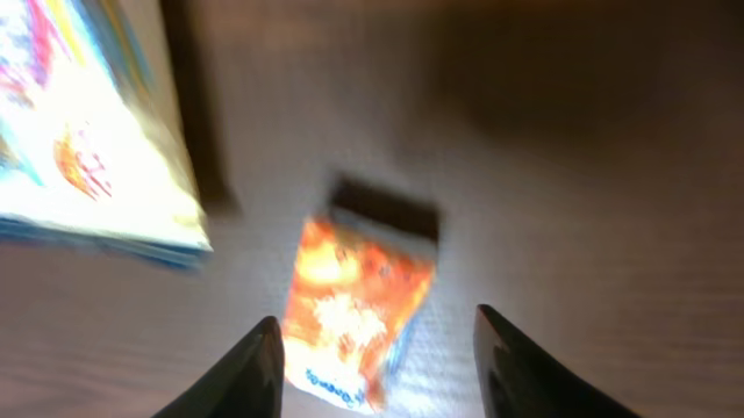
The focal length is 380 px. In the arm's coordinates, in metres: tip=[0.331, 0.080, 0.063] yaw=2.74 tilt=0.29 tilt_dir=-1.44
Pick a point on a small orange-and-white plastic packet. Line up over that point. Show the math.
Small orange-and-white plastic packet: at (363, 282)
Where the gripper would land: (387, 282)
Offset right in the picture ≈ -0.009 m
Offset up in the picture ≈ 0.000 m
Picture right, in the arm's axes = (cos(yaw), sin(yaw)) = (cos(2.74), sin(2.74)) = (-0.920, 0.391)
Picture up, in the arm's axes = (-sin(yaw), cos(yaw)) = (-0.391, -0.920)
Move = offset right * picture right + offset up * picture up = -0.009 * (-0.920, 0.391) + 0.000 * (-0.391, -0.920) = (0.008, -0.004) m
Target = tip + move = (0.331, 0.080) + (0.008, -0.004) = (0.339, 0.076) m
Length of the move = sqrt(0.008^2 + (-0.004)^2) = 0.009 m
Lined up before moving (within 0.02 m)? 0.009 < 0.02, so yes
